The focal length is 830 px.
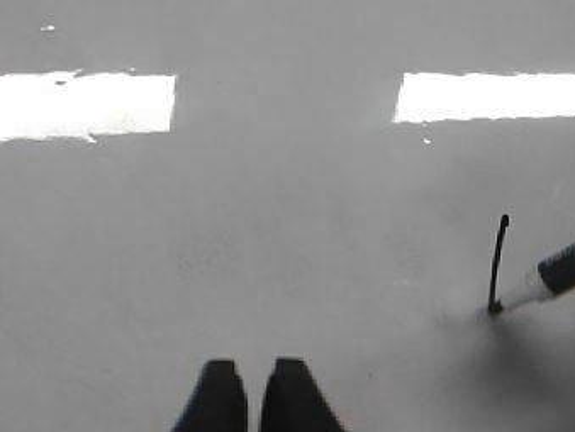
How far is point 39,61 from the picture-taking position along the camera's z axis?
301 millimetres

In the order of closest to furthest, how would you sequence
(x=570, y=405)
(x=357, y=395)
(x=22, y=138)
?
(x=22, y=138) < (x=357, y=395) < (x=570, y=405)

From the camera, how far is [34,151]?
0.952 ft

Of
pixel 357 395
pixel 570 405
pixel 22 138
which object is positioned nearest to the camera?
pixel 22 138

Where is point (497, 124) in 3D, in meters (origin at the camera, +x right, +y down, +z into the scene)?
(0.103, -0.045, 0.413)

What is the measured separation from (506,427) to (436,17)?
0.640 feet

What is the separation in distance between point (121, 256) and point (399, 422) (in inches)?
5.07

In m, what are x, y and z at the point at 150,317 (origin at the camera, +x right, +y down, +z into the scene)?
(-0.048, 0.036, 0.295)

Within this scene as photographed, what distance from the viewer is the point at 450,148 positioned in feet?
1.285

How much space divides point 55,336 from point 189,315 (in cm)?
4.9

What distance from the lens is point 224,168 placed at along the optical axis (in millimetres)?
328

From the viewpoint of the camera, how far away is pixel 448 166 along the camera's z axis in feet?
1.272

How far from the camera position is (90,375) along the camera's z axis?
279 millimetres

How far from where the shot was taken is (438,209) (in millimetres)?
377

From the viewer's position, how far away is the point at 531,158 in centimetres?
41.6

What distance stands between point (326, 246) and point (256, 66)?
81 mm

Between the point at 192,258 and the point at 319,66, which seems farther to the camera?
the point at 319,66

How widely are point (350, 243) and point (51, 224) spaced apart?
124mm

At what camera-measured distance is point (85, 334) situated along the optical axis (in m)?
0.281

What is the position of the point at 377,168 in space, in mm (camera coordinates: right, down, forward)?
(39, -21, 366)

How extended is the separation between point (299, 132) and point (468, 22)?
0.129 m

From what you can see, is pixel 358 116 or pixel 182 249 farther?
pixel 358 116
